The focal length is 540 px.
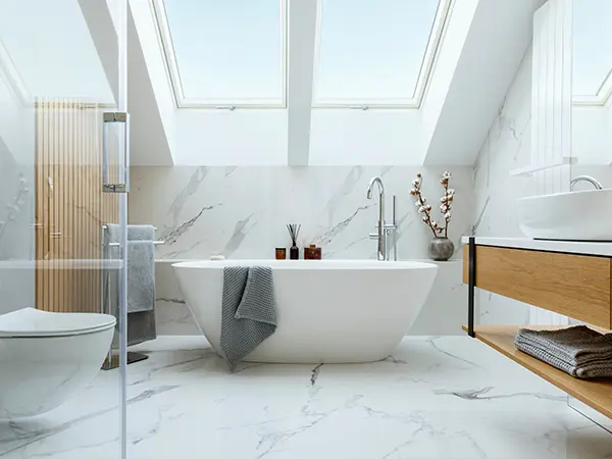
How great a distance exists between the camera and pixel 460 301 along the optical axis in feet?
13.5

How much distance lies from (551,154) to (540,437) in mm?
1512

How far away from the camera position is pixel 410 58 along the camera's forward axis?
4094 mm

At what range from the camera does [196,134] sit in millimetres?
4398

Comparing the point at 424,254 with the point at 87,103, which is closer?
the point at 87,103

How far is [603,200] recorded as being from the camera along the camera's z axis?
4.94 feet

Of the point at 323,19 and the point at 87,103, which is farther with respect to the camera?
the point at 323,19

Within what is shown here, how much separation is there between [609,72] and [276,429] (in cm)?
200

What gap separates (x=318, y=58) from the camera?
4.04 metres

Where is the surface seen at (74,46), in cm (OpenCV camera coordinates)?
(-56, -44, 131)

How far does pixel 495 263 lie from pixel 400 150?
2.40 metres

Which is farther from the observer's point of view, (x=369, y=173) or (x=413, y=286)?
(x=369, y=173)

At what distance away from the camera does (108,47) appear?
5.24 ft

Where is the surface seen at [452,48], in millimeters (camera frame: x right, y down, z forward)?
(991, -1226, 3678)

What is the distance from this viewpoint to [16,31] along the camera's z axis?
1.04 m

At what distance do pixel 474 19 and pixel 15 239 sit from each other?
3.03 metres

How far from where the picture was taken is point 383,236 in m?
4.05

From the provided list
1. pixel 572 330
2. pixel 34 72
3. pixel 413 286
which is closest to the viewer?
pixel 34 72

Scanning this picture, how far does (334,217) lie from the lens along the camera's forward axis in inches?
171

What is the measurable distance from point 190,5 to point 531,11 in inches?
87.0

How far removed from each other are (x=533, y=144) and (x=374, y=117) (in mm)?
1478

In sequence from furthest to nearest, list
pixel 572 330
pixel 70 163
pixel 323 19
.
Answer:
pixel 323 19 > pixel 572 330 > pixel 70 163

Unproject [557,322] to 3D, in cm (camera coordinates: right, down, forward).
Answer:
(131, 49, 284)
